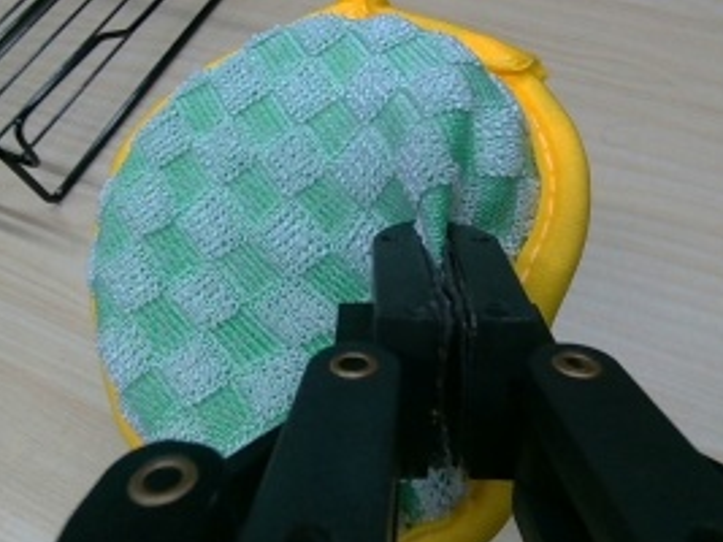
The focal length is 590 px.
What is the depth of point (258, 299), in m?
0.12
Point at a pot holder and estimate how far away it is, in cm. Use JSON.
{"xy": [377, 120], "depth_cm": 12.0}
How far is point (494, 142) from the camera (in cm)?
12.1
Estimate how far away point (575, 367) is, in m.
0.07
